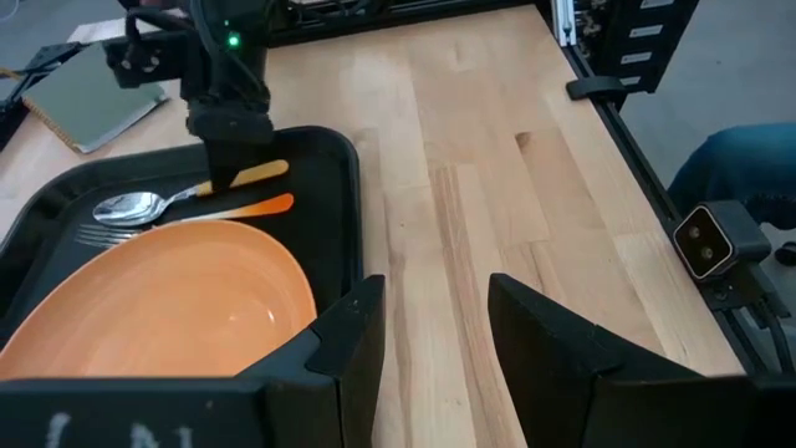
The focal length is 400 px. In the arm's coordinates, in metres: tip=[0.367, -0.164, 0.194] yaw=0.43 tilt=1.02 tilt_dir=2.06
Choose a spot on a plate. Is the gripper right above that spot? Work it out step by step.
Plate: pixel (189, 300)
Spot straight below the gripper: (445, 439)
Gap right in the picture ≈ -0.208 m
Gap up in the picture ≈ 0.108 m
Picture right, in the arm's axes = (cos(yaw), sin(yaw)) = (cos(0.43), sin(0.43)) = (0.909, 0.417)
Picture up, in the arm's axes = (-sin(yaw), cos(yaw)) = (-0.417, 0.909)
Move = gap right × picture right + gap up × picture up = -0.208 × (0.909, 0.417) + 0.108 × (-0.417, 0.909) = (-0.234, 0.011) m
Target = tip + move = (0.367, -0.164) + (-0.234, 0.011) = (0.133, -0.153) m
Length of the move = √((-0.234)² + 0.011²) = 0.234 m
Lined up (within 0.02 m)? 0.234 ≥ 0.02, so no
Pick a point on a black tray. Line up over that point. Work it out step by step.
Black tray: pixel (319, 230)
Spot straight below the gripper: (445, 439)
Gap right in the picture ≈ -0.103 m
Gap up in the picture ≈ 0.173 m
Picture right, in the arm's axes = (cos(yaw), sin(yaw)) = (cos(0.43), sin(0.43)) = (0.909, 0.417)
Picture up, in the arm's axes = (-sin(yaw), cos(yaw)) = (-0.417, 0.909)
Move = gap right × picture right + gap up × picture up = -0.103 × (0.909, 0.417) + 0.173 × (-0.417, 0.909) = (-0.166, 0.114) m
Target = tip + move = (0.367, -0.164) + (-0.166, 0.114) = (0.201, -0.050) m
Length of the move = √((-0.166)² + 0.114²) = 0.201 m
Lined up before the move (within 0.02 m)? 0.201 ≥ 0.02, so no
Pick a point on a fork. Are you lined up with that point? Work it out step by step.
Fork: pixel (97, 235)
Spot straight below the gripper: (445, 439)
Gap right in the picture ≈ -0.336 m
Gap up in the picture ≈ 0.189 m
Picture right, in the arm's axes = (cos(yaw), sin(yaw)) = (cos(0.43), sin(0.43)) = (0.909, 0.417)
Picture up, in the arm's axes = (-sin(yaw), cos(yaw)) = (-0.417, 0.909)
Move = gap right × picture right + gap up × picture up = -0.336 × (0.909, 0.417) + 0.189 × (-0.417, 0.909) = (-0.384, 0.032) m
Target = tip + move = (0.367, -0.164) + (-0.384, 0.032) = (-0.017, -0.132) m
Length of the move = √((-0.384)² + 0.032²) = 0.385 m
Lined up (within 0.02 m)? 0.385 ≥ 0.02, so no
